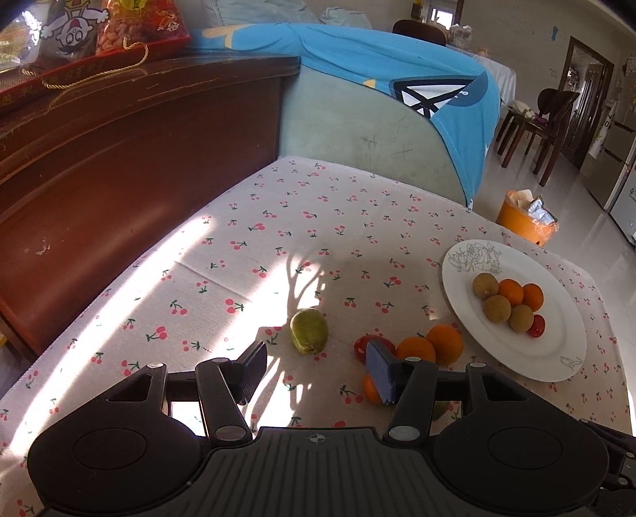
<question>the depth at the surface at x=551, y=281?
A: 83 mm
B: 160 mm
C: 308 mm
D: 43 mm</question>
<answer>C</answer>
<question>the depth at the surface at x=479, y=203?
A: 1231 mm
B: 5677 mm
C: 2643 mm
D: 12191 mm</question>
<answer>A</answer>
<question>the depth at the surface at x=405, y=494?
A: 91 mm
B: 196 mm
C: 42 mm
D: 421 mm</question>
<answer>C</answer>
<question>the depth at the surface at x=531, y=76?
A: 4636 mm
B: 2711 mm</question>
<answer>B</answer>
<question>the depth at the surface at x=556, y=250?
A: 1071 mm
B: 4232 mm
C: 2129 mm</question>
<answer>A</answer>
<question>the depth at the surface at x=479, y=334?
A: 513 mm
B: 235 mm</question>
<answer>B</answer>
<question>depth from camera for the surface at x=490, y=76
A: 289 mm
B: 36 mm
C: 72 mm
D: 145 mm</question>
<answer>A</answer>
